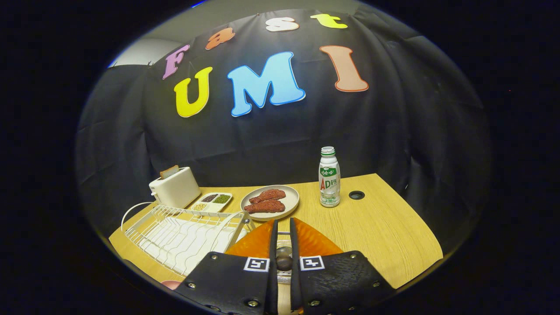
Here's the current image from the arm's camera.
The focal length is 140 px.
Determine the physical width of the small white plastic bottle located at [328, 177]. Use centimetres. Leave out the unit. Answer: 5.8
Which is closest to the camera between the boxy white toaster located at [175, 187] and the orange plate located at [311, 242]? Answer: orange plate
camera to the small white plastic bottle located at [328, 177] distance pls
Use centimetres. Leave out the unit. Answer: 36.2
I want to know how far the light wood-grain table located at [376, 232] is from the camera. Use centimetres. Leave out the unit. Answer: 24.8
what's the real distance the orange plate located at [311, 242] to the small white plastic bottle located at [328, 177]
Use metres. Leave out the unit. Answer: 0.287
